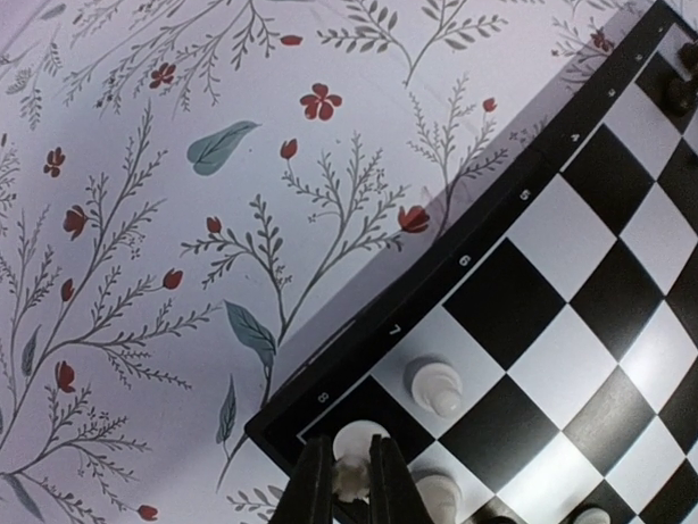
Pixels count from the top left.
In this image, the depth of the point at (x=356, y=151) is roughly 0.144 m.
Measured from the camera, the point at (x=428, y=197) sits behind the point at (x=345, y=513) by 0.025 m.
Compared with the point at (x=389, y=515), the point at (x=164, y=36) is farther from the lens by 0.098 m.
